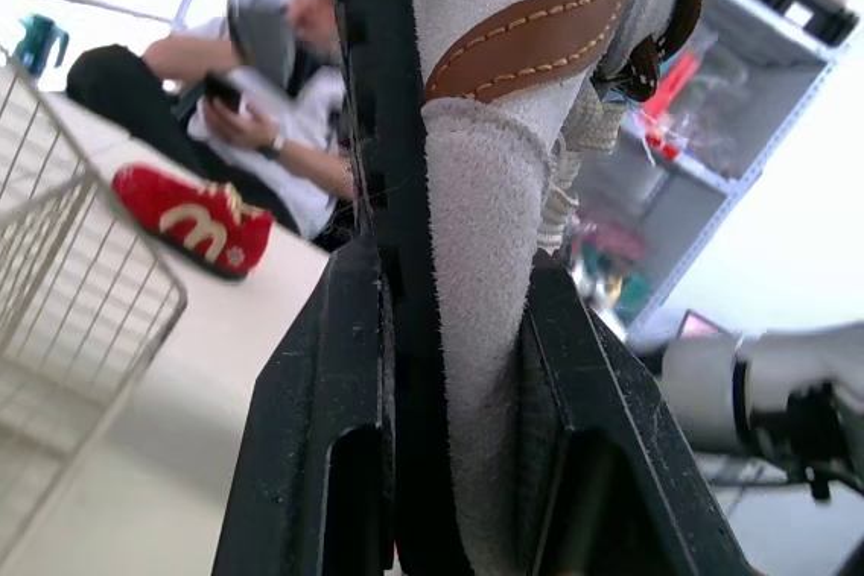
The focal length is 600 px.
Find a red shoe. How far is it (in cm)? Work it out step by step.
Location: (206, 222)
Endpoints: (125, 167), (262, 255)
Size in pixels = sqrt((262 - 125)^2 + (255 - 167)^2) = 163 px
Actual size: about 15.3 cm
Depth = focal length * actual size / size in pixels = 600 * 15.3 / 163 = 56.3 cm
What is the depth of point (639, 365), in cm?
6.7
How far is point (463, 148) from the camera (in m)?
0.076
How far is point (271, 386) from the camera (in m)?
0.064
